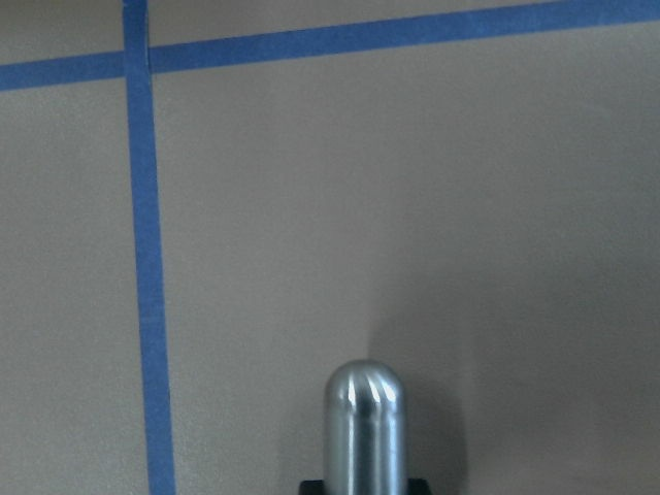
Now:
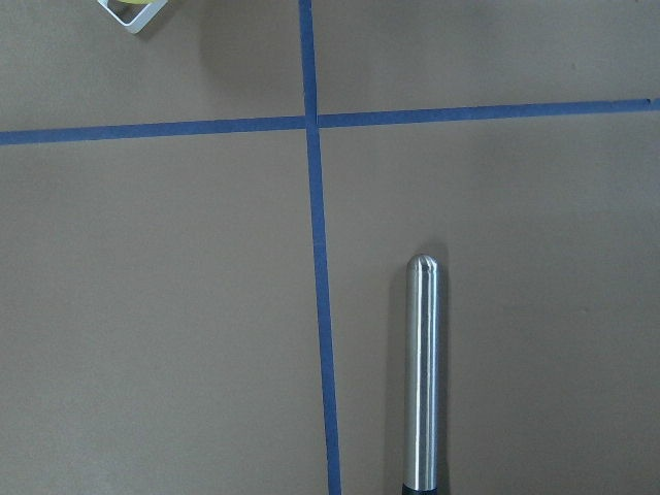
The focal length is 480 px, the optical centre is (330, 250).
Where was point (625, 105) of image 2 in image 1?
out of view
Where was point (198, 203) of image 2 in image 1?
out of view
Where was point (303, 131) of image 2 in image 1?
[124, 84]
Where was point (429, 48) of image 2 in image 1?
out of view
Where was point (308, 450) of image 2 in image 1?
out of view
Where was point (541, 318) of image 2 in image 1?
out of view
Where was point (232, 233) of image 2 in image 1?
out of view
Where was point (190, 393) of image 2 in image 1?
out of view
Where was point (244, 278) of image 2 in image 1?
[12, 387]
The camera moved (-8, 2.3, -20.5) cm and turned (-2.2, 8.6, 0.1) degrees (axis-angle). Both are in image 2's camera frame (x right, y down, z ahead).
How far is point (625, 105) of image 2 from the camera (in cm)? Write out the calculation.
Same point in image 1: out of view, so can't triangulate
Depth by eye ≈ 37.3 cm
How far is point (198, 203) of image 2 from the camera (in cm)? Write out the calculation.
Same point in image 1: out of view, so can't triangulate
Depth by eye ≈ 36.3 cm
